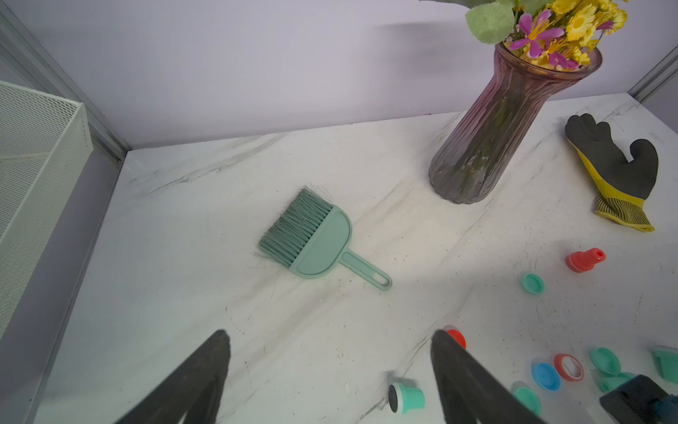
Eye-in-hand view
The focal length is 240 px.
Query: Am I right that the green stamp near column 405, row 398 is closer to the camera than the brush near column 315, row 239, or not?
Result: Yes.
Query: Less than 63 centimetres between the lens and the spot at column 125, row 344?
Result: Yes.
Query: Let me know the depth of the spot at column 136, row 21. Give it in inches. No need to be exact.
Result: 13 inches.
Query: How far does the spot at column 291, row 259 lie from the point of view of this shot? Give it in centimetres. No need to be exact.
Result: 34 centimetres.
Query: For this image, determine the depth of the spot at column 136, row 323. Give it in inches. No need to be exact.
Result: 12 inches.
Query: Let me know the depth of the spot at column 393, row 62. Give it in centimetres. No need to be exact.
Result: 44 centimetres.
